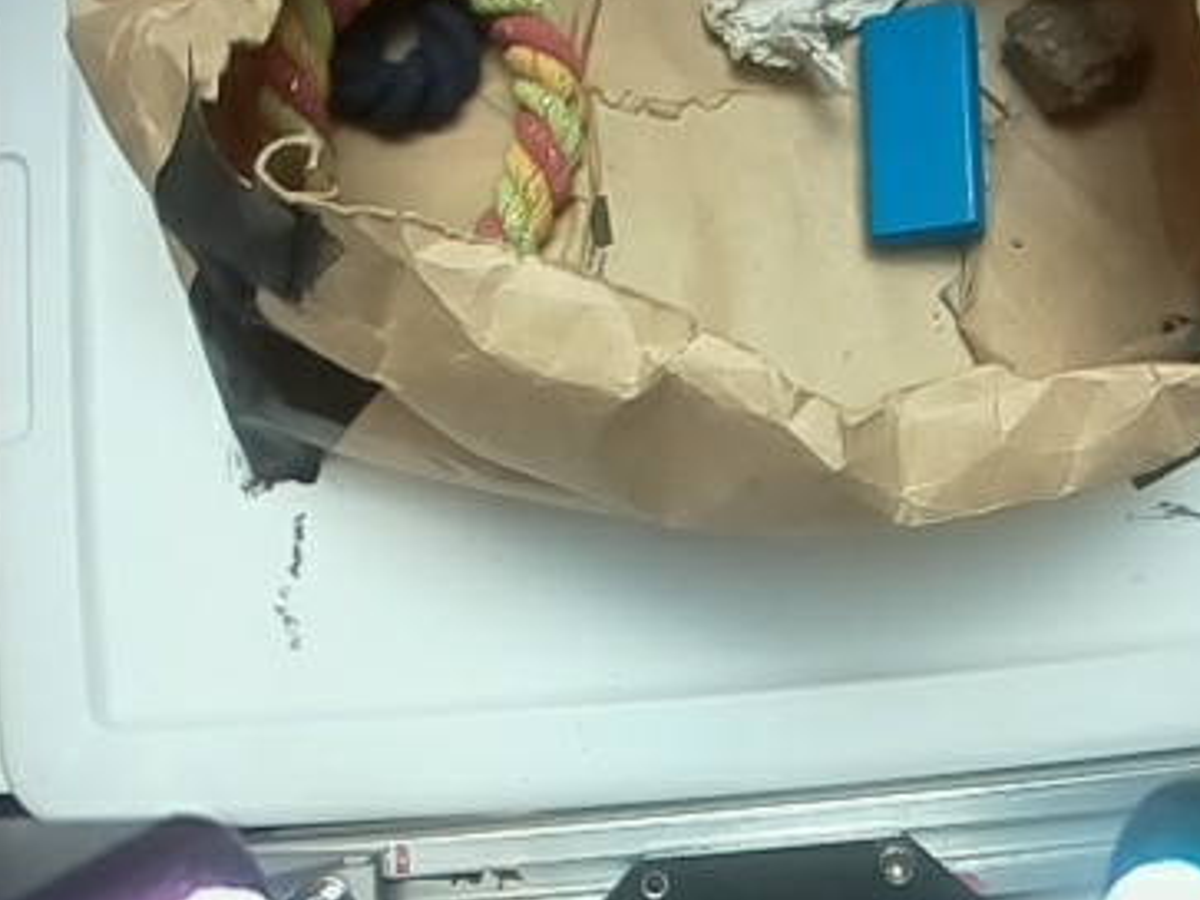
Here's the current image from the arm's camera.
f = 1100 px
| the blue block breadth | 3.1 centimeters |
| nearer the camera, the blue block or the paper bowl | the paper bowl |
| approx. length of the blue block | 6.4 centimeters |
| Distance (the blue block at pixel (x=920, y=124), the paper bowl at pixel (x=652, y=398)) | 14.0 centimeters |
